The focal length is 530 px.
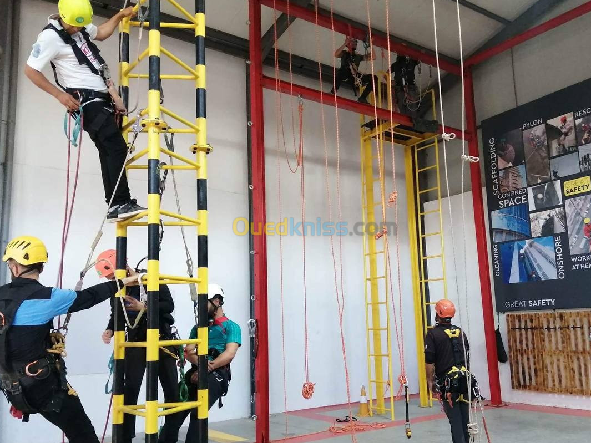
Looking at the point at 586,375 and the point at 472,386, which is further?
the point at 586,375

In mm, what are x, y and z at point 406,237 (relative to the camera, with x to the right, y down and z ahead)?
(2241, 314, 10616)

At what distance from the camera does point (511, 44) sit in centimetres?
875

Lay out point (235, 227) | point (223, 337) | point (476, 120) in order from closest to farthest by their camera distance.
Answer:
point (223, 337) → point (235, 227) → point (476, 120)

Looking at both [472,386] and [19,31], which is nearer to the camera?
[472,386]

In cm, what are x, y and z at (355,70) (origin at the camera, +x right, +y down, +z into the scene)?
(94, -236, 830)

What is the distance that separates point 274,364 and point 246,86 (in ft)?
15.2

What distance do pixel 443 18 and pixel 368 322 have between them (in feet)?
18.2

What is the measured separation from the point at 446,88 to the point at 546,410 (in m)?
6.27

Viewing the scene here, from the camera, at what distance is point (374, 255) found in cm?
920

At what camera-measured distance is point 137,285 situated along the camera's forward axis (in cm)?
469

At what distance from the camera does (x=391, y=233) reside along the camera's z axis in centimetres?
1043

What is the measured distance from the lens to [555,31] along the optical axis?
8881 millimetres

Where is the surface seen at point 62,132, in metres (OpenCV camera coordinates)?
(-3.10, -1.19, 7.20)

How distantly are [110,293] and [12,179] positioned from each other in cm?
443

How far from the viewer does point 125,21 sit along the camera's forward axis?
384 centimetres

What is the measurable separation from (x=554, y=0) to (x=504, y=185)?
10.5ft

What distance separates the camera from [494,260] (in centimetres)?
928

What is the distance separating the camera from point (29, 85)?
23.3ft

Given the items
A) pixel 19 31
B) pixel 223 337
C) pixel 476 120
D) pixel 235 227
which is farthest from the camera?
pixel 476 120

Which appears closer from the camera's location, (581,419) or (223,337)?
(223,337)

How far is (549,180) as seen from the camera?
336 inches

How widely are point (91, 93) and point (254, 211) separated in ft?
10.9
